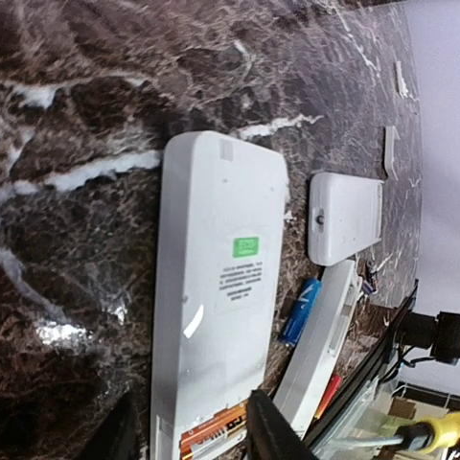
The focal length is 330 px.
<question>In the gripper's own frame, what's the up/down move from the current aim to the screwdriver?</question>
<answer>down by 1.6 in</answer>
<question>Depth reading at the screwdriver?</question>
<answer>4.0 in</answer>
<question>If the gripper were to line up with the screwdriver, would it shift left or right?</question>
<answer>right</answer>
